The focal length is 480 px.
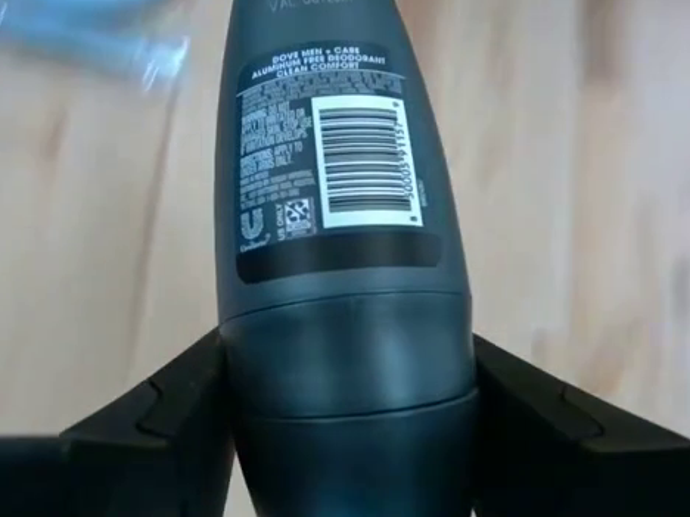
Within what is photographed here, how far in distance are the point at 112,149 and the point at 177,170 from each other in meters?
0.03

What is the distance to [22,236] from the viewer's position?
181 millimetres

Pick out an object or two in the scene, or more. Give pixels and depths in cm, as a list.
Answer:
- dark grey deodorant stick (338, 186): 7.5 cm

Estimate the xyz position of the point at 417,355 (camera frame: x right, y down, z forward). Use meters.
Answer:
(0.011, 0.015, 0.073)

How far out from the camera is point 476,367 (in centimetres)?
8.5

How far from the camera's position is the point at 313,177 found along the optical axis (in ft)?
0.25

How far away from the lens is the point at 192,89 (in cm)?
21.3

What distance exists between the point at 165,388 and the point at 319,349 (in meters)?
0.02

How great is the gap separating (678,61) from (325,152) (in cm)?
34.6

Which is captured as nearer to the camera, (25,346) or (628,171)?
(25,346)

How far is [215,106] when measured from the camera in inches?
8.49

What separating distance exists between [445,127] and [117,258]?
0.581 feet

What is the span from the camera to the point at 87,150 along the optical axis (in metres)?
0.19

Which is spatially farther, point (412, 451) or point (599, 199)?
point (599, 199)

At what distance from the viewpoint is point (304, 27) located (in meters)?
0.08

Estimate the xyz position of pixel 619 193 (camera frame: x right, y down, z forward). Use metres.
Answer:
(0.159, -0.038, 0.296)

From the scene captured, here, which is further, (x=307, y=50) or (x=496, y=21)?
(x=496, y=21)

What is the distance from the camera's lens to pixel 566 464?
63mm
